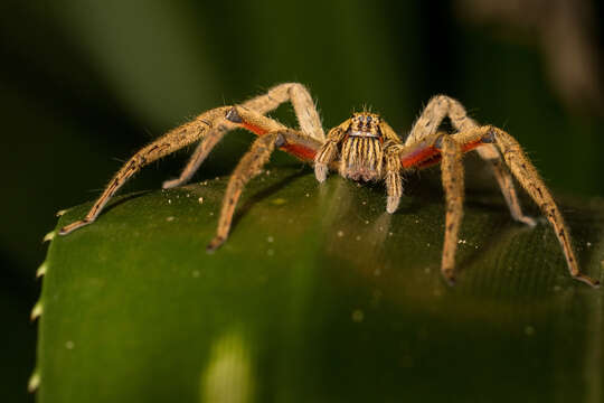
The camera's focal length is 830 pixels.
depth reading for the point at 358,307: 3.4 in
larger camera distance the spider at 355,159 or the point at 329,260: the spider at 355,159
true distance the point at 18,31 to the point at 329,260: 3.5 in
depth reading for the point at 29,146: 5.5 in
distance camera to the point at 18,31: 5.8 in
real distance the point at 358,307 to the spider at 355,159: 1.6 in
